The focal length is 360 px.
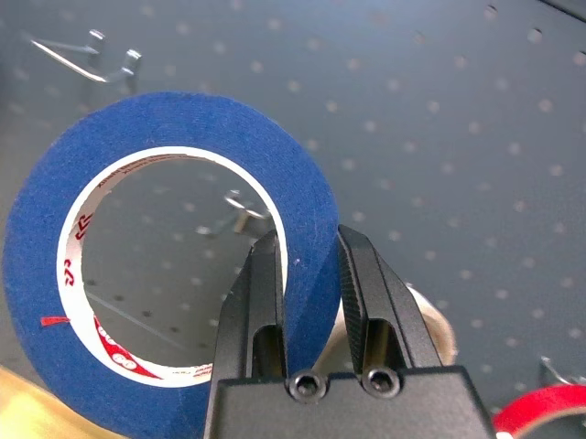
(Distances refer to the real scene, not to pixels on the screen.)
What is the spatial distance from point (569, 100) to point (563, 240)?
90mm

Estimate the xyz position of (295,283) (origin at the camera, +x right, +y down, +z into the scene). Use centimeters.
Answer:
(0.2, 2.1, 11.9)

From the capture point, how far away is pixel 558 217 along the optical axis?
0.23 m

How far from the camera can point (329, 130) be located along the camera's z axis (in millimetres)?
245

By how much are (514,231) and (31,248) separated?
0.27 metres

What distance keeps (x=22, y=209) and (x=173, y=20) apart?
0.18 meters

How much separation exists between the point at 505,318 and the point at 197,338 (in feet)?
0.80

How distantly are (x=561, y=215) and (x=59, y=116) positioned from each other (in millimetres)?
361

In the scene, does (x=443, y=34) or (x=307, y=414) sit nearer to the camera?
(x=307, y=414)

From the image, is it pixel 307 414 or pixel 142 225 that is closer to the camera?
pixel 307 414

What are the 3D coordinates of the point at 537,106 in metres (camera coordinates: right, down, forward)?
(0.154, -0.070, 0.220)

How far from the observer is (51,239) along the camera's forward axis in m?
0.12

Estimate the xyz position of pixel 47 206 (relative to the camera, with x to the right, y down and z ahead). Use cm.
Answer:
(-7.8, -0.4, 11.6)

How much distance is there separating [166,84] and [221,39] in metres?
0.05

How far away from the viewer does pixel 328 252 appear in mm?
119

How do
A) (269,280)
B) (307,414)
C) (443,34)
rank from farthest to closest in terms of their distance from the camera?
(443,34) → (269,280) → (307,414)

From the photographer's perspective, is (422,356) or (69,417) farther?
(69,417)

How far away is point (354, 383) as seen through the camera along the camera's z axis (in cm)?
6.4

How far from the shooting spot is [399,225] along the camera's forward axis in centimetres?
25.4

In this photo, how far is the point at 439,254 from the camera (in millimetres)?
255

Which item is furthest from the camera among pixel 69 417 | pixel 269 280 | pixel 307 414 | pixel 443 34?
pixel 69 417

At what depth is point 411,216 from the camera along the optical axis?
0.824 ft

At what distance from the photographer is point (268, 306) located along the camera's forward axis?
3.49 inches
